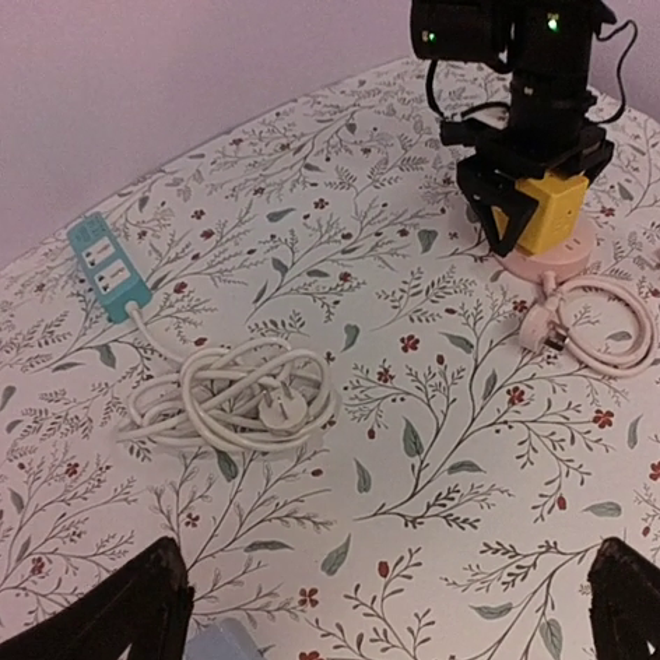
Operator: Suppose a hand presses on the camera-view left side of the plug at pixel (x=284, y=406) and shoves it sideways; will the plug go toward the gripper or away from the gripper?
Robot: toward the gripper
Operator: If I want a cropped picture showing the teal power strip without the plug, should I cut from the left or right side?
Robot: right
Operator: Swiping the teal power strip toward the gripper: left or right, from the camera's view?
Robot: right
